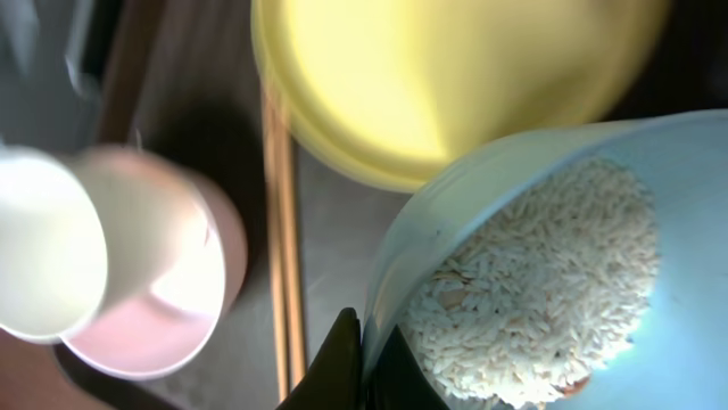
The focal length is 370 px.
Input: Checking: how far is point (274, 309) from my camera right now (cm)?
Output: 22.6
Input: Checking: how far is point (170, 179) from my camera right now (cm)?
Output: 19.2
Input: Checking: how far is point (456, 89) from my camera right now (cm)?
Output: 19.5
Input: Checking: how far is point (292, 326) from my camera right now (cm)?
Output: 22.3
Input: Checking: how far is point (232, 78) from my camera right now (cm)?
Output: 22.1
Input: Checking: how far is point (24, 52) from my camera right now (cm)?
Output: 18.1
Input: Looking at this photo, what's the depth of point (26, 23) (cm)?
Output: 17.8
